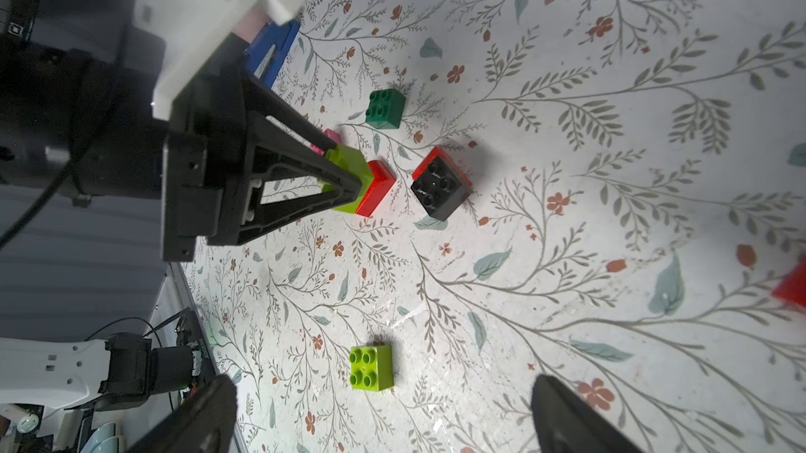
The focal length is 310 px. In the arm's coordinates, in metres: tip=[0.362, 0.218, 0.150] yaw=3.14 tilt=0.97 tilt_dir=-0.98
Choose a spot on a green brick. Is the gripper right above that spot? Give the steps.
Green brick: pixel (371, 375)
Where the gripper would land: (525, 356)
Gap right in the picture ≈ -0.118 m
Gap up in the picture ≈ -0.021 m
Picture right, in the arm's axes = (cos(yaw), sin(yaw)) = (cos(3.14), sin(3.14)) = (-1.000, 0.002)
Picture up, in the arm's axes = (-sin(yaw), cos(yaw)) = (-0.002, -1.000)
Move = gap right * picture right + gap up * picture up = -0.118 * (-1.000, 0.002) + (-0.021) * (-0.002, -1.000) = (0.118, 0.021) m
New position = tip + move = (0.362, 0.218) + (0.118, 0.021) = (0.480, 0.239) m
Distance to move = sqrt(0.118^2 + 0.021^2) = 0.120 m
Lined up (within 0.02 m)? 0.120 >= 0.02, so no
